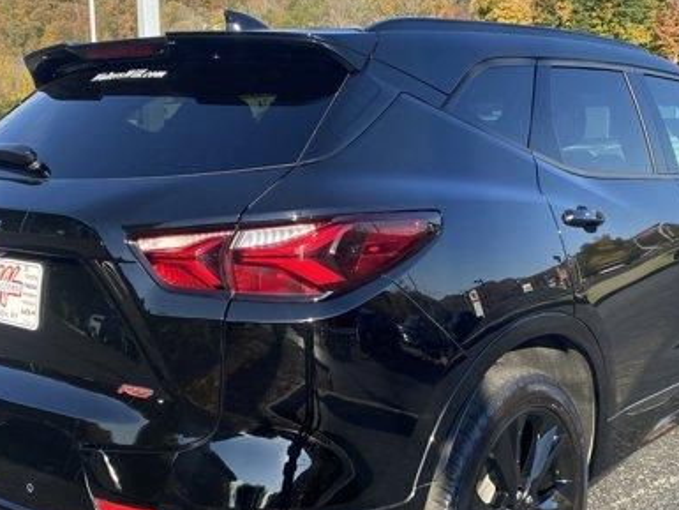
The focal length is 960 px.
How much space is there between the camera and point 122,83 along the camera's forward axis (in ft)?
9.15

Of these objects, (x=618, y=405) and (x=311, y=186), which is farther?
(x=618, y=405)

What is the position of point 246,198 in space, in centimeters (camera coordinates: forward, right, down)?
(221, -22, -13)

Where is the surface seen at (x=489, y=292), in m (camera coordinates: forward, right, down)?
(2.52, 0.40, 0.10)

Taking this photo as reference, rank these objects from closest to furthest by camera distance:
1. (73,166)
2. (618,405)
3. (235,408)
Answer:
(235,408) < (73,166) < (618,405)

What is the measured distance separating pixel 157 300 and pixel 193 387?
21cm

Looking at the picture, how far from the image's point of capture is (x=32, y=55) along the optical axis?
3114mm

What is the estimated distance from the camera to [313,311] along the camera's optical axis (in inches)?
84.7

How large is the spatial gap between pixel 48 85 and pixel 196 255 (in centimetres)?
118

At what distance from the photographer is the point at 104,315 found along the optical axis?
227 cm

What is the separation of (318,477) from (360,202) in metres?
0.65

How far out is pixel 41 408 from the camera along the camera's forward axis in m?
2.37

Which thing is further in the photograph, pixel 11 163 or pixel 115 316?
pixel 11 163

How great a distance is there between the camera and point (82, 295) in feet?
7.59

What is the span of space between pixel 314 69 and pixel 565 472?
4.72ft

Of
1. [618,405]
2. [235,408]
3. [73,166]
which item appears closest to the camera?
[235,408]

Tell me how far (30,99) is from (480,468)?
182cm

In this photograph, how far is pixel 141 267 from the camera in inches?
87.3

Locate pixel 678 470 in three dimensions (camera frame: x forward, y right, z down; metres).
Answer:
(4.26, 1.52, 0.96)

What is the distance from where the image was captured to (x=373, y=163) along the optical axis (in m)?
2.40

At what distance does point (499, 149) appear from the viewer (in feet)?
9.16

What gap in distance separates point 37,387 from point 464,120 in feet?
4.48
